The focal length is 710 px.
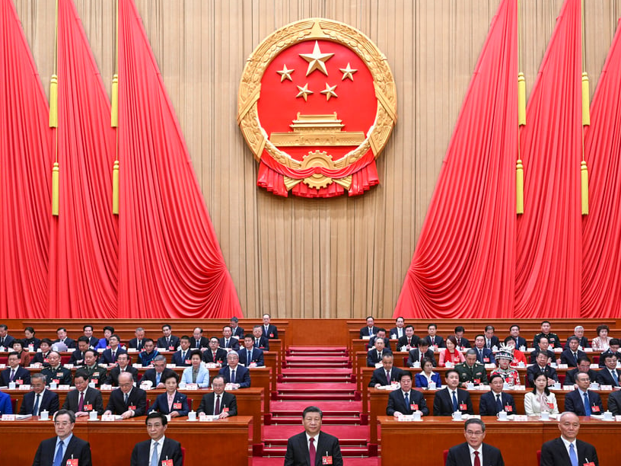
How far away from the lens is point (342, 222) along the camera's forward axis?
1231 cm

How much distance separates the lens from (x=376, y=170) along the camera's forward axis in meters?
12.2

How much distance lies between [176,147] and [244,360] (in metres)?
4.86

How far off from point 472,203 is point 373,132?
6.71 feet

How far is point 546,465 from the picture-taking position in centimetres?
477

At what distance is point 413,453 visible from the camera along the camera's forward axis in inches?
218

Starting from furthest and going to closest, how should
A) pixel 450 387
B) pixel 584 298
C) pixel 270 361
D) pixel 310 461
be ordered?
1. pixel 584 298
2. pixel 270 361
3. pixel 450 387
4. pixel 310 461

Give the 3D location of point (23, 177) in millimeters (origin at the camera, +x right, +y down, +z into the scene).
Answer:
(-4876, -936, 12097)

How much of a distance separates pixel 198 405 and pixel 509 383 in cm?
308

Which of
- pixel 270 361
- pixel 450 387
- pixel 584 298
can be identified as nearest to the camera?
pixel 450 387

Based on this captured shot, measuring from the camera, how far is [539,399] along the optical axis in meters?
6.36

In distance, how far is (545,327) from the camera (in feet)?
31.3

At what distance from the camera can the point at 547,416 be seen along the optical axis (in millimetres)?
5767

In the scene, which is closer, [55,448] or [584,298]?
[55,448]

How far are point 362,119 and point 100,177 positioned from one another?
4593 millimetres

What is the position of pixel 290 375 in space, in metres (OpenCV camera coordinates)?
(-0.27, 1.88, 9.37)

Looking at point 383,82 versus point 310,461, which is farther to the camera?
point 383,82

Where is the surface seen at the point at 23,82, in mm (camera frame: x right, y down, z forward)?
(-4904, -2572, 12221)

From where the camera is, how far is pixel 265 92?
1228 cm

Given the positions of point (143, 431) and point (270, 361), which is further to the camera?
point (270, 361)

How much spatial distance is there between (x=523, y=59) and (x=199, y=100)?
559 cm

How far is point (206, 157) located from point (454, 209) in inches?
171

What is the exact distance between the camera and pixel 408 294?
11822mm
